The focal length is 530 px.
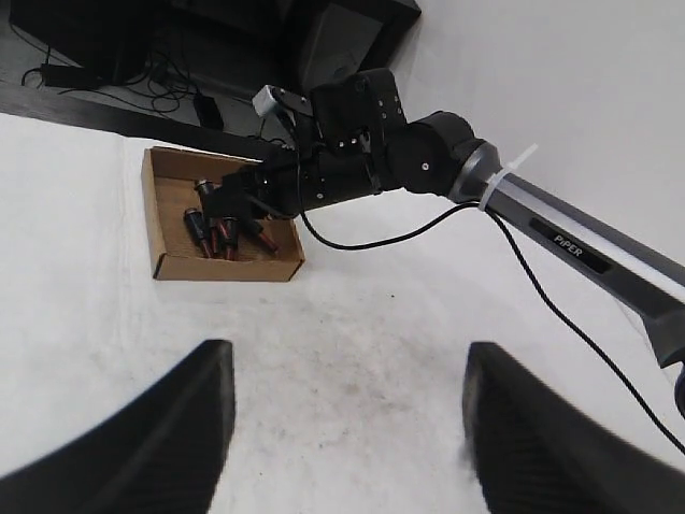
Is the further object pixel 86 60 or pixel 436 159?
pixel 86 60

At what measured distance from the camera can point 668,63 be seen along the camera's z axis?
80.9 cm

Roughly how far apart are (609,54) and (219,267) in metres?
0.77

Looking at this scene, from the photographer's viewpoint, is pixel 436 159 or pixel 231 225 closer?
pixel 436 159

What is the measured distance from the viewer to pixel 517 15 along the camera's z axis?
106.3 cm

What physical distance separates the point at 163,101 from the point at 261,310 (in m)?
1.45

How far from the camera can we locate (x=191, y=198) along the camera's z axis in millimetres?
613

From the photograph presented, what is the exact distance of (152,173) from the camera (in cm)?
55.7

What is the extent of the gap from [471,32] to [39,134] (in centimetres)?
94.7

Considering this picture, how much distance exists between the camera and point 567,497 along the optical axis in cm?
7.2

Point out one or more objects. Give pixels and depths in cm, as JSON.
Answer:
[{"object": "box", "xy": [172, 262], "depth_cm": 50.5}]

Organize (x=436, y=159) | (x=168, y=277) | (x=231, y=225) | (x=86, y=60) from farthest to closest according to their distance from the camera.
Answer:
(x=86, y=60), (x=231, y=225), (x=168, y=277), (x=436, y=159)

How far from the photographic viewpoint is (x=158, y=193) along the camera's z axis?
594 mm

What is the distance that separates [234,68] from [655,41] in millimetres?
1525

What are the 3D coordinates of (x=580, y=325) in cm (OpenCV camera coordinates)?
(36.0, 10.3, 81.4)

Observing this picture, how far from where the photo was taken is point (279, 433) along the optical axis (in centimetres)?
48.1

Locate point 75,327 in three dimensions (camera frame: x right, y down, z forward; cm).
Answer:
(-22.6, 5.9, 45.8)

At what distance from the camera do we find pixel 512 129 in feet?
3.58
